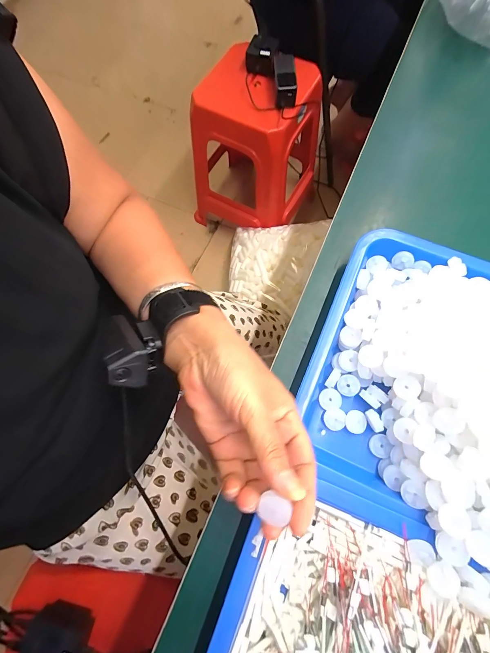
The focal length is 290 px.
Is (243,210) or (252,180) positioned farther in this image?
(252,180)

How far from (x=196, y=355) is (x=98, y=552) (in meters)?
0.365

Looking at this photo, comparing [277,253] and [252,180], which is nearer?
[277,253]

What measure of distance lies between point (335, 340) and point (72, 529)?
0.412 m

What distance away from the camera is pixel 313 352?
279mm

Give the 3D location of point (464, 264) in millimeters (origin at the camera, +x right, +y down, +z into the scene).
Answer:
(225, -64, 300)

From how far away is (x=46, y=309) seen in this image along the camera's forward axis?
21.4 centimetres

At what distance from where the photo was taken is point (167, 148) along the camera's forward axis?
1688 millimetres

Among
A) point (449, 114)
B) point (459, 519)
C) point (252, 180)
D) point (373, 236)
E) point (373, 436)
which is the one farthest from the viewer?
point (252, 180)

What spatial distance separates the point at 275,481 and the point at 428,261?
0.280 metres

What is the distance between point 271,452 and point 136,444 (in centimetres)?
25.1

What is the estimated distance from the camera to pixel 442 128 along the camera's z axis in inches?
16.72

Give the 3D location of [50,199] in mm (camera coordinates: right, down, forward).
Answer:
(-155, -101, 233)

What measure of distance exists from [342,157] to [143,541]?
1629 millimetres

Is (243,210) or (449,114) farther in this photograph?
(243,210)

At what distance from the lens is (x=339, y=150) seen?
1401mm

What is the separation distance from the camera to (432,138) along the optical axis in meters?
0.433

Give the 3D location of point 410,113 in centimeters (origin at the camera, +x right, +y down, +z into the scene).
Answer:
(25.1, -32.3, 44.2)

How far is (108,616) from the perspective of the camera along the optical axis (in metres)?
0.453

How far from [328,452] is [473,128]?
48.1 cm

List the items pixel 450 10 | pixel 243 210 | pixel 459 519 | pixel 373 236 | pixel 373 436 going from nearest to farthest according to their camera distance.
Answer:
1. pixel 459 519
2. pixel 373 436
3. pixel 373 236
4. pixel 450 10
5. pixel 243 210

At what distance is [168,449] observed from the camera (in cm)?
47.0

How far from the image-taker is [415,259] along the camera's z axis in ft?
1.045
